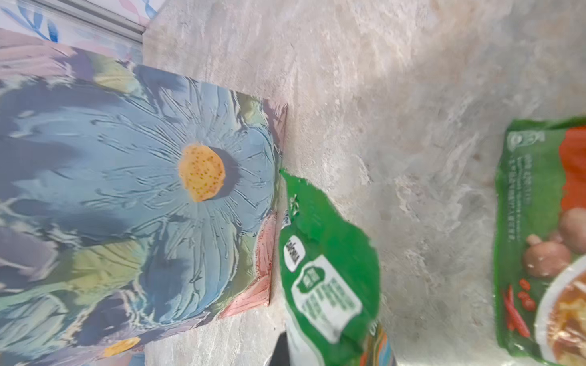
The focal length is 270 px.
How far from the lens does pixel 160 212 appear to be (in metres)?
0.157

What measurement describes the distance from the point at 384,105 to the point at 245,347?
0.296 metres

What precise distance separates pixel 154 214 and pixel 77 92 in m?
0.066

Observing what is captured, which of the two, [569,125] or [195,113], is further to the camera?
[195,113]

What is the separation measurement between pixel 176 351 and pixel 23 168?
43.9 centimetres

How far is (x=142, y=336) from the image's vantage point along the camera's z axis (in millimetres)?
173

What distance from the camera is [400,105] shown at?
201mm

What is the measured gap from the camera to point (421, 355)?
0.594ft

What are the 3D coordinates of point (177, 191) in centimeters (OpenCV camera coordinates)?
(-7.0, 0.5, 16.7)

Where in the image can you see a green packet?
[329, 262]

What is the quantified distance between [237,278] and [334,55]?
20.3cm

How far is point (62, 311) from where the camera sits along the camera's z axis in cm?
12.5

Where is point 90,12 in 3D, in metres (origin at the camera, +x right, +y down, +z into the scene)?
(-0.404, -0.320, 0.579)

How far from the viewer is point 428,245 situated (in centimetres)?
18.2

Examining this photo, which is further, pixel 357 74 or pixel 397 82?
pixel 357 74

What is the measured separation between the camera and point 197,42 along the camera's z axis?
0.428m

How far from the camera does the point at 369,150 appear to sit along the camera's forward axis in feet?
0.716

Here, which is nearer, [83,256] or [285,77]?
[83,256]
